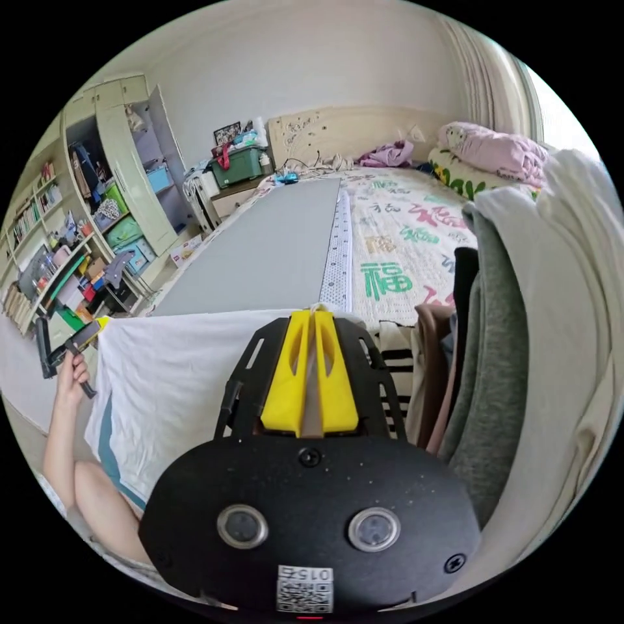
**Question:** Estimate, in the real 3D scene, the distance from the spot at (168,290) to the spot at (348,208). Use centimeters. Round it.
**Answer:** 68 cm

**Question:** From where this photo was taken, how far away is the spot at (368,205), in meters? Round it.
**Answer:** 0.60 m

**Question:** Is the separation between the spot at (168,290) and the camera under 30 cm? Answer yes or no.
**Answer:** no

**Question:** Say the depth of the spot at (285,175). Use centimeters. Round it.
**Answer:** 121 cm

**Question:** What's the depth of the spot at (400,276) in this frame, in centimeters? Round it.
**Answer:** 34 cm

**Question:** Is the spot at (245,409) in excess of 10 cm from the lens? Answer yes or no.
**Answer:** no

